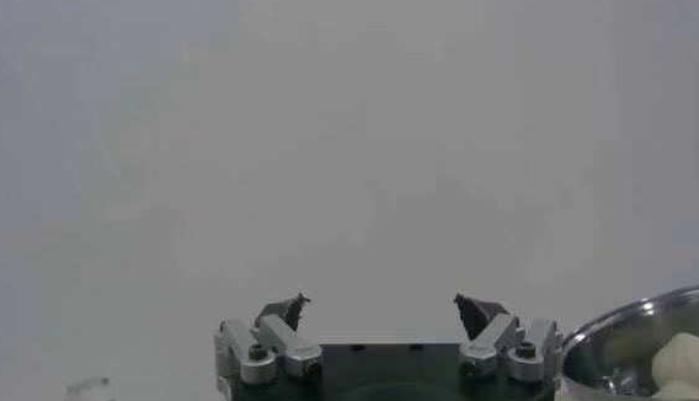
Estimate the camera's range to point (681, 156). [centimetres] Roughly 70.8 cm.
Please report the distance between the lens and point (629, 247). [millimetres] Roughly 691 mm.
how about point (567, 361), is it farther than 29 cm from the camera Yes.
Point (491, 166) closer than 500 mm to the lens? No.
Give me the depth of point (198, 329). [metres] Roughly 0.692 m.
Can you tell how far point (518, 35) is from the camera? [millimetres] Roughly 707 mm.
